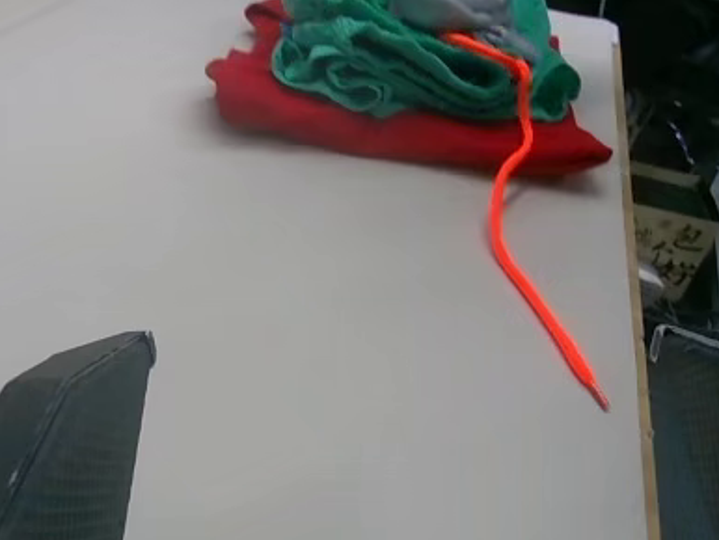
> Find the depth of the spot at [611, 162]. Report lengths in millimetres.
446 millimetres
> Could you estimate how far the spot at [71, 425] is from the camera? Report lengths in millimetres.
70 millimetres
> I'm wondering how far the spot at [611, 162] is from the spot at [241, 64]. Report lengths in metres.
0.225 metres
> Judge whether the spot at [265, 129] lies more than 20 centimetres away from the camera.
yes
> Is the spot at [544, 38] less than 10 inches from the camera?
no
